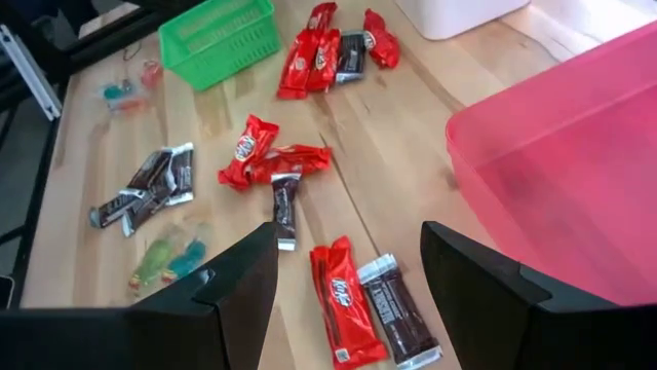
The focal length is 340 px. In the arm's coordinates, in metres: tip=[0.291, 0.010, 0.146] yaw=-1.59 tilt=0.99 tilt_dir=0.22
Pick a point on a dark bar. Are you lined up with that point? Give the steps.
Dark bar: pixel (395, 307)
Going straight down, the gripper lands at: (413, 324)
Offset right in the image ≈ -0.010 m
Offset up in the image ≈ 0.012 m
Image right, in the arm's axes = (cos(yaw), sin(yaw)) = (cos(-1.59), sin(-1.59)) = (-0.019, -1.000)
Image up, in the arm's axes = (-sin(yaw), cos(yaw)) = (1.000, -0.019)
Move = offset right * image right + offset up * image up = -0.010 * (-0.019, -1.000) + 0.012 * (1.000, -0.019) = (0.012, 0.010) m
New position = tip + move = (0.291, 0.010) + (0.012, 0.010) = (0.303, 0.020) m
Distance to move = sqrt(0.012^2 + 0.010^2) = 0.016 m
Lined up (within 0.02 m)? 0.016 < 0.02, so yes
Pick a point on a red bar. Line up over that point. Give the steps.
Red bar: pixel (344, 298)
Going straight down, the gripper lands at: (413, 324)
Offset right in the image ≈ -0.044 m
Offset up in the image ≈ 0.018 m
Image right, in the arm's axes = (cos(yaw), sin(yaw)) = (cos(-1.59), sin(-1.59)) = (-0.019, -1.000)
Image up, in the arm's axes = (-sin(yaw), cos(yaw)) = (1.000, -0.019)
Move = offset right * image right + offset up * image up = -0.044 * (-0.019, -1.000) + 0.018 * (1.000, -0.019) = (0.019, 0.044) m
New position = tip + move = (0.291, 0.010) + (0.019, 0.044) = (0.310, 0.054) m
Distance to move = sqrt(0.019^2 + 0.044^2) = 0.048 m
Lined up already (within 0.02 m)? 0.048 >= 0.02, so no
